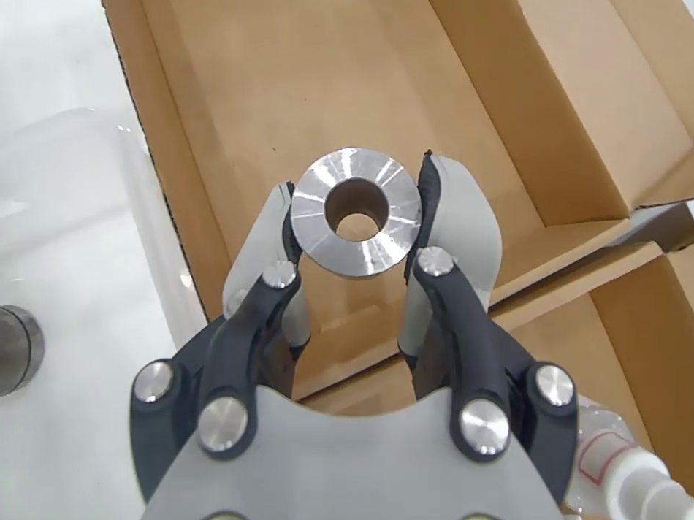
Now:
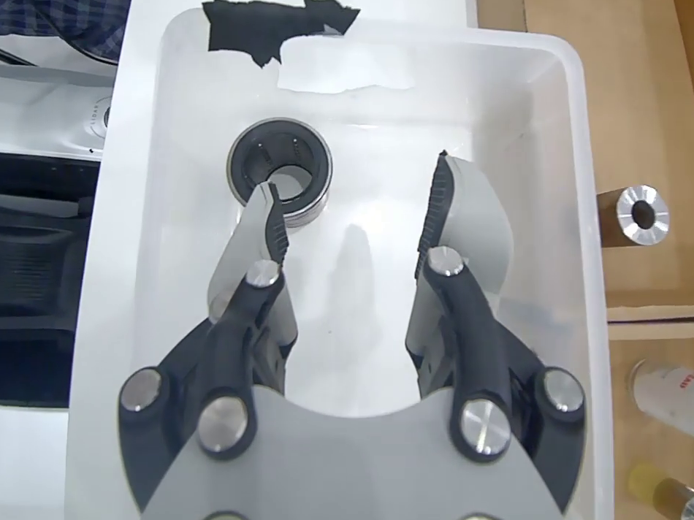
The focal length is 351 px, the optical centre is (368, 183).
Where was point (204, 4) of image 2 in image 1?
out of view
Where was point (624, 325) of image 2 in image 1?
[349, 383]
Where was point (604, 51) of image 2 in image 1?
[321, 29]
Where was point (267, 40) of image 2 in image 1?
out of view
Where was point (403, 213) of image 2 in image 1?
[135, 319]
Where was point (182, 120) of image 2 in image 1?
out of view
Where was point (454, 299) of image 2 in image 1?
on the gripper
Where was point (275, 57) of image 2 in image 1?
out of view
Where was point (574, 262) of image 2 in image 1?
hidden
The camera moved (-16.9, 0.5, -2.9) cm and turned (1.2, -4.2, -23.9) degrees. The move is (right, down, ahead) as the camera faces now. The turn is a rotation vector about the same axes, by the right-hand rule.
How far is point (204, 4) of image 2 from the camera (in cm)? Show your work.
Same point in image 1: out of view, so can't triangulate
Estimated depth ~ 14.7 cm
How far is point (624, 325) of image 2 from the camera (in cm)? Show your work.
Same point in image 1: (349, 383)
Lens distortion: too large to triangulate
Estimated depth ~ 17.7 cm
